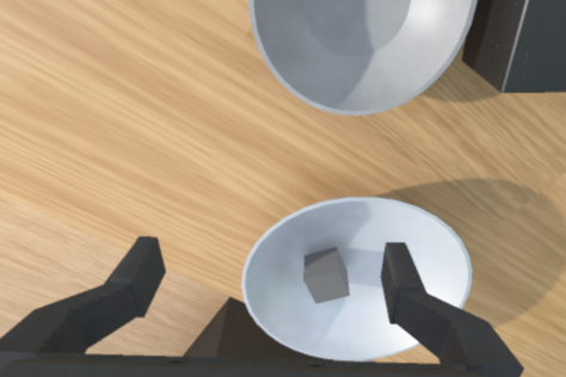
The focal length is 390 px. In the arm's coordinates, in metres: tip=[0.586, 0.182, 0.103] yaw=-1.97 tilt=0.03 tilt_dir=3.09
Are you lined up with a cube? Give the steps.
Cube: pixel (326, 276)
Spot straight below the gripper: (290, 111)
Error right in the picture ≈ 0.031 m
Error up in the picture ≈ -0.129 m
Picture right, in the arm's axes = (cos(yaw), sin(yaw)) = (cos(-1.97), sin(-1.97)) = (-0.389, -0.921)
Picture up, in the arm's axes = (-sin(yaw), cos(yaw)) = (0.921, -0.389)
Move = error right × picture right + error up × picture up = 0.031 × (-0.389, -0.921) + (-0.129) × (0.921, -0.389) = (-0.131, 0.022) m
Target = tip + move = (0.586, 0.182) + (-0.131, 0.022) = (0.455, 0.204) m
Distance to move = √((-0.131)² + 0.022²) = 0.133 m
Lined up (within 0.02 m)? 0.133 ≥ 0.02, so no
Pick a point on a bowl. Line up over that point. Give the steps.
Bowl: pixel (359, 36)
Spot straight below the gripper: (290, 111)
Error right in the picture ≈ 0.045 m
Error up in the picture ≈ 0.053 m
Picture right, in the arm's axes = (cos(yaw), sin(yaw)) = (cos(-1.97), sin(-1.97)) = (-0.389, -0.921)
Picture up, in the arm's axes = (-sin(yaw), cos(yaw)) = (0.921, -0.389)
Move = error right × picture right + error up × picture up = 0.045 × (-0.389, -0.921) + 0.053 × (0.921, -0.389) = (0.031, -0.062) m
Target = tip + move = (0.586, 0.182) + (0.031, -0.062) = (0.617, 0.120) m
Distance to move = √(0.031² + (-0.062)²) = 0.069 m
Lined up before moving (within 0.02 m)? 0.069 ≥ 0.02, so no
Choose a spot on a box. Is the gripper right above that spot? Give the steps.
Box: pixel (542, 35)
Spot straight below the gripper: (290, 111)
Error right in the picture ≈ 0.126 m
Error up in the picture ≈ 0.066 m
Picture right, in the arm's axes = (cos(yaw), sin(yaw)) = (cos(-1.97), sin(-1.97)) = (-0.389, -0.921)
Picture up, in the arm's axes = (-sin(yaw), cos(yaw)) = (0.921, -0.389)
Move = error right × picture right + error up × picture up = 0.126 × (-0.389, -0.921) + 0.066 × (0.921, -0.389) = (0.012, -0.142) m
Target = tip + move = (0.586, 0.182) + (0.012, -0.142) = (0.598, 0.040) m
Distance to move = √(0.012² + (-0.142)²) = 0.143 m
Lined up (within 0.02 m)? 0.143 ≥ 0.02, so no
